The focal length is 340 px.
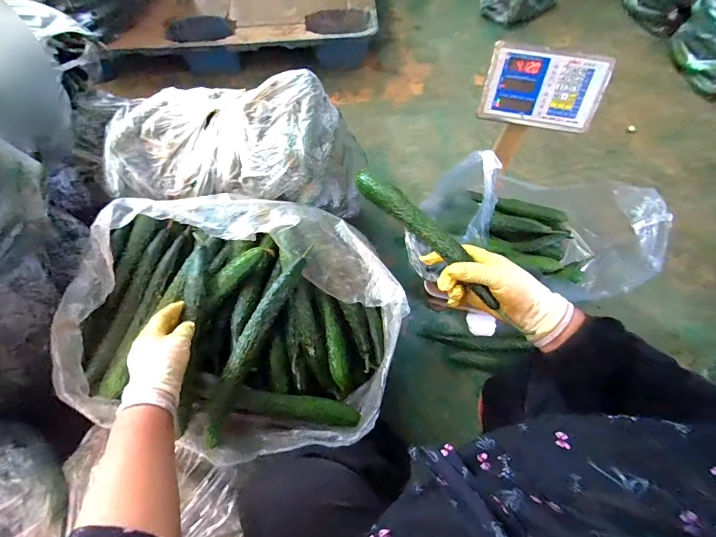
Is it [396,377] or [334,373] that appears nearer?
[334,373]

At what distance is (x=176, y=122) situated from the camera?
67.5 cm

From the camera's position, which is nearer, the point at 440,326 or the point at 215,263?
the point at 215,263

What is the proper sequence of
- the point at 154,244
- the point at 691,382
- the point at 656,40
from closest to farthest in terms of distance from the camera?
the point at 691,382 → the point at 154,244 → the point at 656,40

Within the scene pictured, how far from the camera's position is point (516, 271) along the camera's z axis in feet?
1.35

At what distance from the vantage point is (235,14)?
1.19m

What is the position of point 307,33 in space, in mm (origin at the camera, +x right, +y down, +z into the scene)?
(-164, -758, 1091)

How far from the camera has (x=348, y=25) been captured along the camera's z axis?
1198 mm

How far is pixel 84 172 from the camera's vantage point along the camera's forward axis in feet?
2.36

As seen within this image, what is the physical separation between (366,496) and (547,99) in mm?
812

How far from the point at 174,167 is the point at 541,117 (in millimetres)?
782

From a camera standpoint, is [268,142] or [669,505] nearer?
[669,505]

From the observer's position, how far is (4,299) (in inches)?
21.38

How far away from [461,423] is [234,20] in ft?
4.76

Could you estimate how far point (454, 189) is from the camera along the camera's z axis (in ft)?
2.10

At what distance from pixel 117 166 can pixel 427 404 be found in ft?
2.71

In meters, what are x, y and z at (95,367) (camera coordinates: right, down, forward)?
(-0.418, 0.157, 0.537)

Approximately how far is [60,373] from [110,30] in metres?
1.20

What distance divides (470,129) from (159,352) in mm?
1135

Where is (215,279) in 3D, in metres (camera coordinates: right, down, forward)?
(-0.229, 0.017, 0.542)

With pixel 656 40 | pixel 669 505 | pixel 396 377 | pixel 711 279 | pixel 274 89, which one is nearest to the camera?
pixel 669 505

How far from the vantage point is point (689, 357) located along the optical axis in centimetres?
83.7

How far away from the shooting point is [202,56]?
4.059 feet
